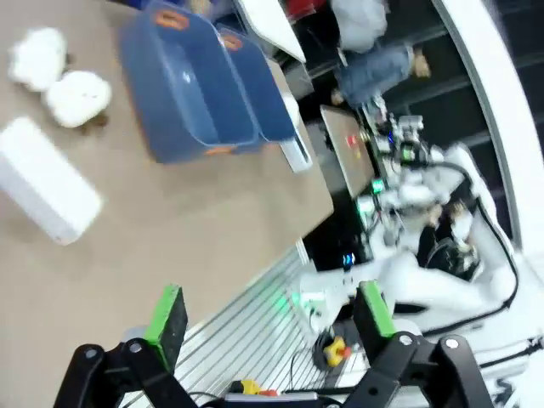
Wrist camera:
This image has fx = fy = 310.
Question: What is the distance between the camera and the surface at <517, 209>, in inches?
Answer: 133.9 inches

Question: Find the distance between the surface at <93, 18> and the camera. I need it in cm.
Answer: 39.1 centimetres

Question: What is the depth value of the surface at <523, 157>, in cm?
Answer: 314.1 centimetres

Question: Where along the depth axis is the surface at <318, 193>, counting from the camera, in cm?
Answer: 102.8 centimetres

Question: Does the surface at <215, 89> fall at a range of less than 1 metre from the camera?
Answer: Yes

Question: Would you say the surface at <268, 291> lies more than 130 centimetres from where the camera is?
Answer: No

